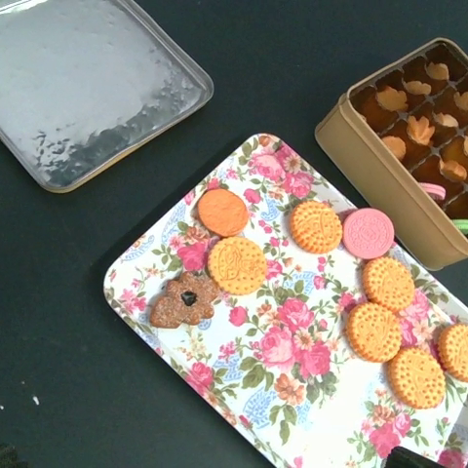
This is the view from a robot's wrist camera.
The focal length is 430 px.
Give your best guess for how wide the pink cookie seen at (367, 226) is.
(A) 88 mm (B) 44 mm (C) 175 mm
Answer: (B) 44 mm
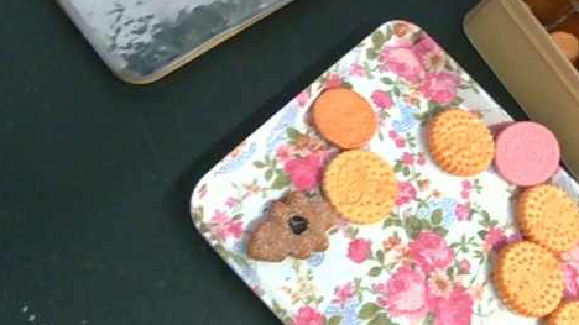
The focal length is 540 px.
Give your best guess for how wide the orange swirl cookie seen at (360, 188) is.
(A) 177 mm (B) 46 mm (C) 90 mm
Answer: (B) 46 mm
